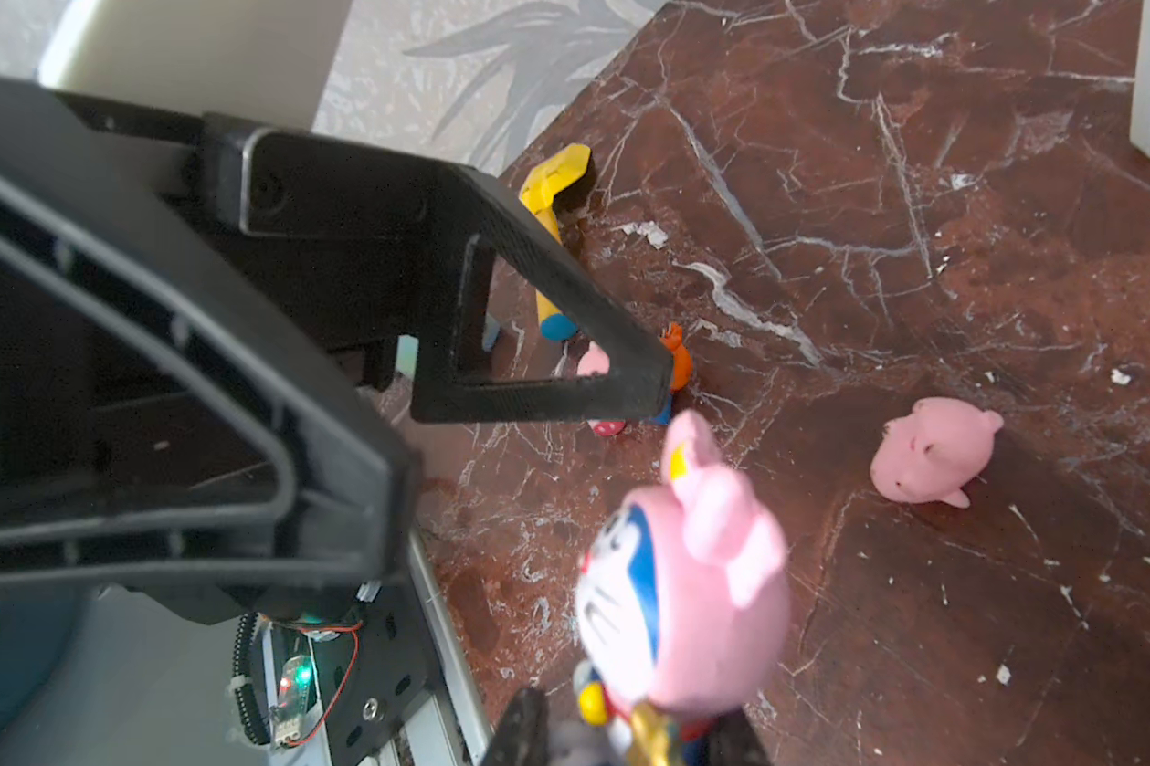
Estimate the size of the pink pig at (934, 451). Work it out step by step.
Real span ≈ 3.9 cm
Edges: (917, 503), (952, 399)
Span in the image = √((952 - 917)² + (503 - 399)²) = 110 px
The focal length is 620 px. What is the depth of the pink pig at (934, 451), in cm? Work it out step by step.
Distance from the camera = focal length · real span / span in the image = 620 · 3.9 / 110 = 22.0 cm
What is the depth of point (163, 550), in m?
0.078
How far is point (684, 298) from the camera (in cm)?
37.6
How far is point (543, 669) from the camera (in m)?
0.296
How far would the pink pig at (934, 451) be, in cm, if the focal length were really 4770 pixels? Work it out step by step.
Distance from the camera = focal length · real span / span in the image = 4770 · 3.9 / 110 = 169.1 cm
